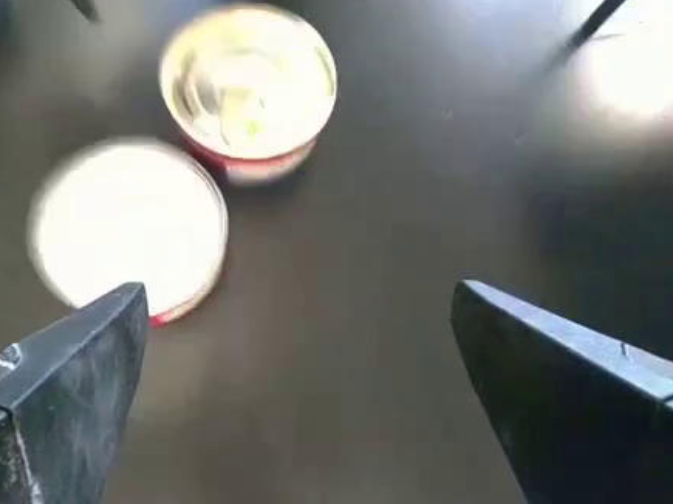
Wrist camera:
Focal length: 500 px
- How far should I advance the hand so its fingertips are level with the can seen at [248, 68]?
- 177 mm forward.
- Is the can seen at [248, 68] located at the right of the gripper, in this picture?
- no
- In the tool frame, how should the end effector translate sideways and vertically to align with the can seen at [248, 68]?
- 21 mm left and 41 mm up.
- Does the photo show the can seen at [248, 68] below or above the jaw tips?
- Above.
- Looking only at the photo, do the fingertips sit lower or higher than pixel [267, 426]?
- Higher.
